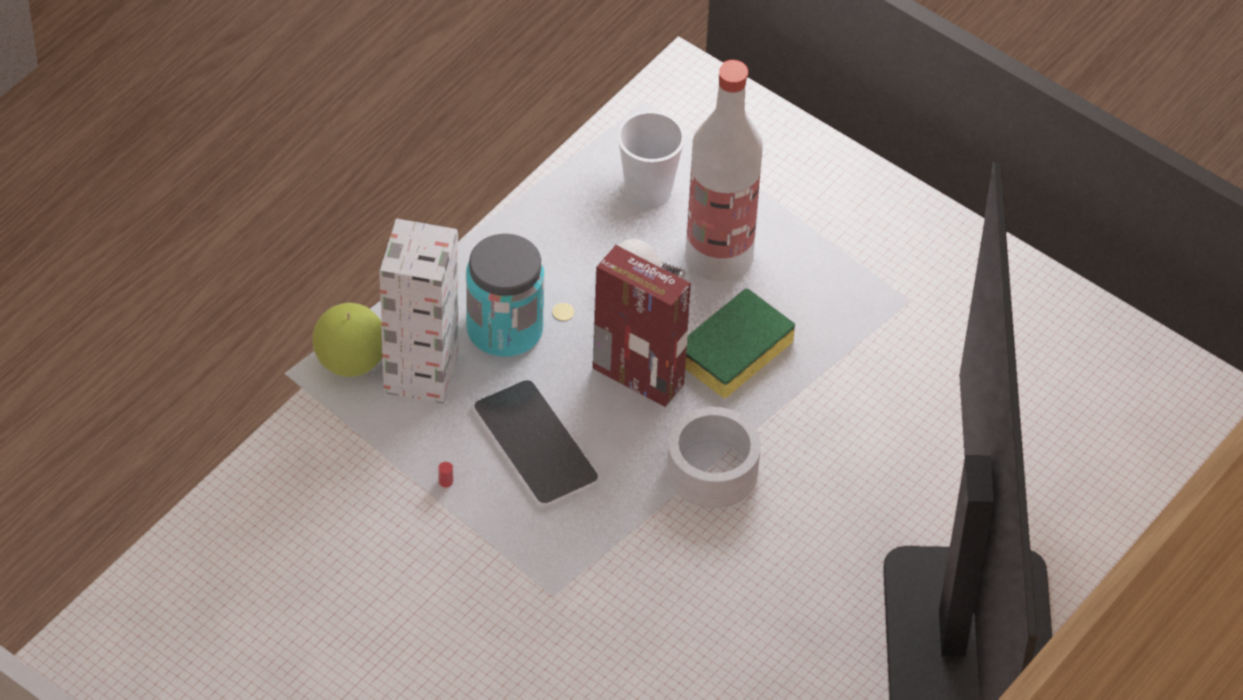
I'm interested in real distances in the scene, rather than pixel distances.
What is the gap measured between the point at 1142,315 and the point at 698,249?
0.491 m

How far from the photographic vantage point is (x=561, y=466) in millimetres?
3966

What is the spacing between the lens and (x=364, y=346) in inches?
157.17

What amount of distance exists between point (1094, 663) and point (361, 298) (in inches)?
85.95

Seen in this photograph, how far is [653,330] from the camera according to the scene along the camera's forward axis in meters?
3.940

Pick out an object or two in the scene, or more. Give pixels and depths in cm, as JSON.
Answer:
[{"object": "phone", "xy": [535, 443], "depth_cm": 398.4}, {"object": "cap", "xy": [446, 474], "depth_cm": 393.8}]

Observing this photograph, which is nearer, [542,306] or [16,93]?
[542,306]

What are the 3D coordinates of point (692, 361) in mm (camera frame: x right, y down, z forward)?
(76, 12, 4039)

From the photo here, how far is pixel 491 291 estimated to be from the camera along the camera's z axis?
3.979 metres

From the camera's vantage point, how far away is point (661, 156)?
420.4 cm

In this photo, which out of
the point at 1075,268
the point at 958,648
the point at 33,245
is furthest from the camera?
the point at 33,245

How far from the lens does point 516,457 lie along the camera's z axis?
13.033 ft

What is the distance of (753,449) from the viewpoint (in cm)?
393.7

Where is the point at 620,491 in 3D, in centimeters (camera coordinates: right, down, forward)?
(-0.1, 14.9, 395.9)

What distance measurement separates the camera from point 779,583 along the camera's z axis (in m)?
3.893

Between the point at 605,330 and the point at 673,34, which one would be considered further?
the point at 673,34

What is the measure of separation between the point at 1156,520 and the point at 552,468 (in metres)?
0.895

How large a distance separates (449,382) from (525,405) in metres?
0.088
